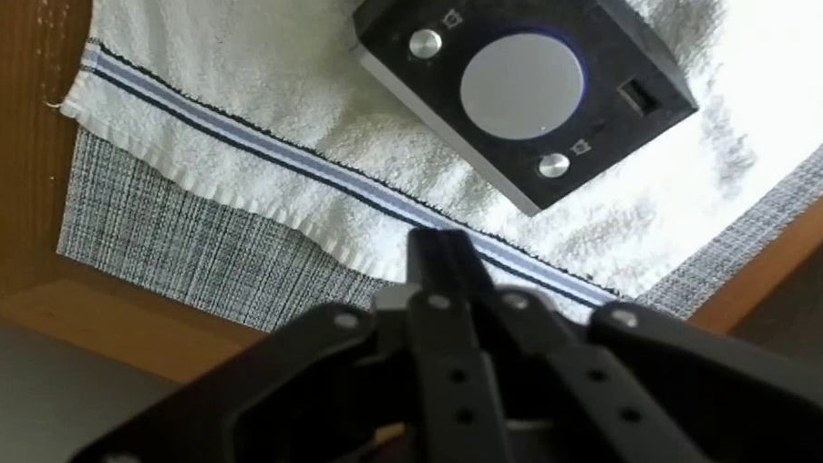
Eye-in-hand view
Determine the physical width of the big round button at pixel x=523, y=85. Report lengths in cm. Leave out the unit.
4
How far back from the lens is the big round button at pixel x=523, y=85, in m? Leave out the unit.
0.22
